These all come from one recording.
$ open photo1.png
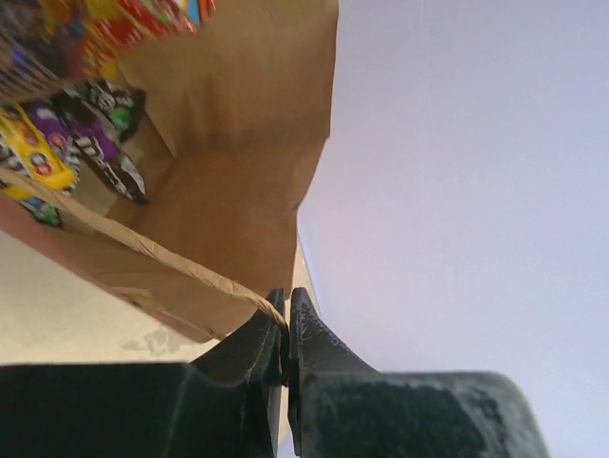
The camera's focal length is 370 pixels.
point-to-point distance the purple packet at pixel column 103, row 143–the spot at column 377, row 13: 30.4 centimetres
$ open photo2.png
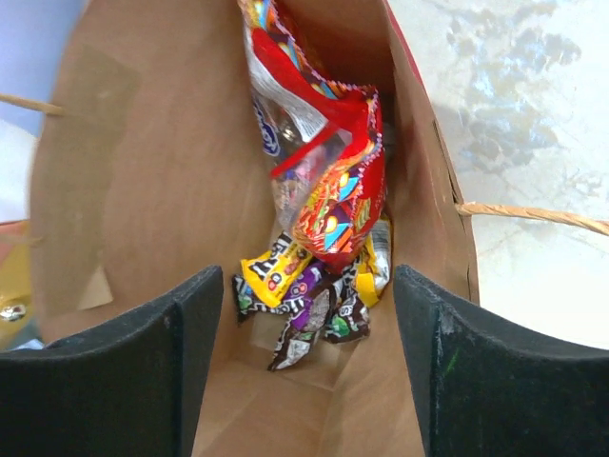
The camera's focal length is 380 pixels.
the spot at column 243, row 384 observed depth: 32.5 centimetres
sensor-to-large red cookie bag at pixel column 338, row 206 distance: 19.4 centimetres
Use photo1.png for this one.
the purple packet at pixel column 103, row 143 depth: 34.0 centimetres
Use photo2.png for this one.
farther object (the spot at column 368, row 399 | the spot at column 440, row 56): The spot at column 440, row 56
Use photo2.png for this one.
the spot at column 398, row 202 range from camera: 35.5 centimetres
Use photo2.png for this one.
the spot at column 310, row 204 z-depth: 21.9 centimetres
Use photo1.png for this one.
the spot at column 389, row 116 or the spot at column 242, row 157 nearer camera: The spot at column 242, row 157
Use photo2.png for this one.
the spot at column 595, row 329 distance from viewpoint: 35.7 centimetres
